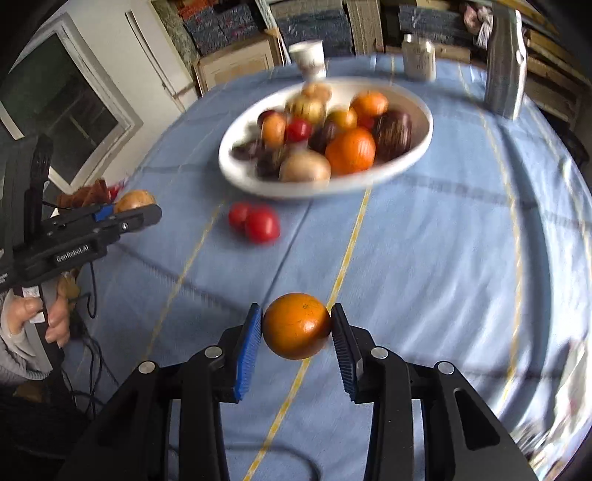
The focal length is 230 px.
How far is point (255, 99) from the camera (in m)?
0.40
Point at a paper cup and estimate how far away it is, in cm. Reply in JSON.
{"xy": [315, 66], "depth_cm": 35.4}
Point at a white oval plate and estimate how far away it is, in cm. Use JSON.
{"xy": [420, 141], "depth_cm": 17.3}
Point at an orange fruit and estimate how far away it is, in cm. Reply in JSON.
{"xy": [296, 321], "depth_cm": 10.8}
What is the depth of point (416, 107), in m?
0.20
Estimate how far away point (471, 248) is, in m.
0.15
